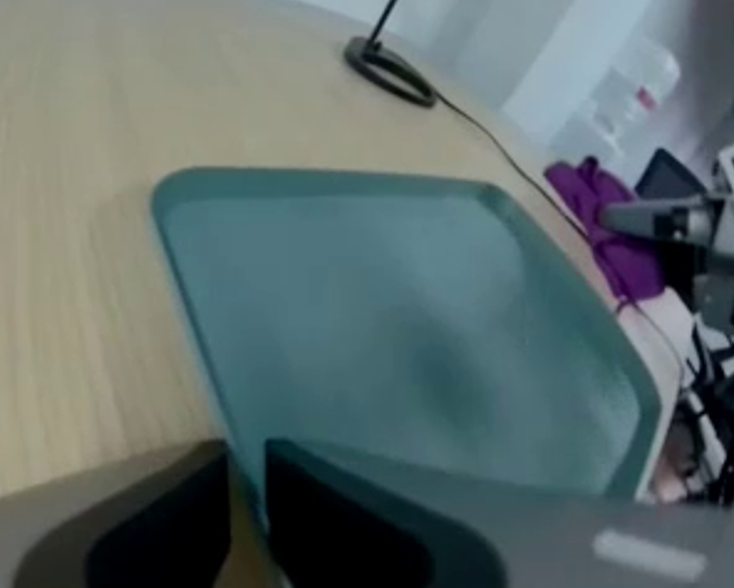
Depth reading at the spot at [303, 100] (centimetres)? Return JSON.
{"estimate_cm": 31.2}
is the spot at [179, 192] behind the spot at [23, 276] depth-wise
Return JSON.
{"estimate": true}
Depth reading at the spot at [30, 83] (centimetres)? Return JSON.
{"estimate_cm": 14.5}
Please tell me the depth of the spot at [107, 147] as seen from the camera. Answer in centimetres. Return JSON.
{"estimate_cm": 15.2}
